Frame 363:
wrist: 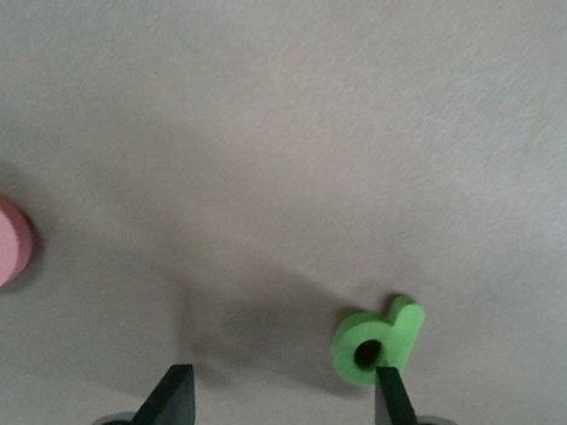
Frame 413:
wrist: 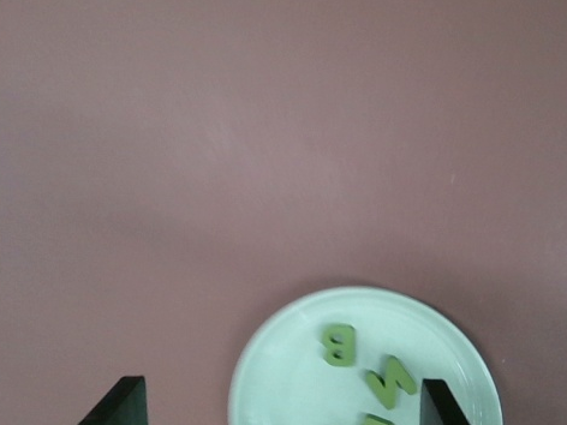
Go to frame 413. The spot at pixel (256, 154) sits 386 mm from the camera.
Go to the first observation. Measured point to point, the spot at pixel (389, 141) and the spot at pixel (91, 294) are 106 mm apart.
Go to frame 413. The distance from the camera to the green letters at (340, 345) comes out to 357 mm.
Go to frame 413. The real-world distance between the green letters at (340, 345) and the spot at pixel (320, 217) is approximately 101 mm.
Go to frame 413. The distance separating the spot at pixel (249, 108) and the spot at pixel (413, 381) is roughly 253 mm.
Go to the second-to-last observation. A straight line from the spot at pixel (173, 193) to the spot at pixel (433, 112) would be 83 mm long.
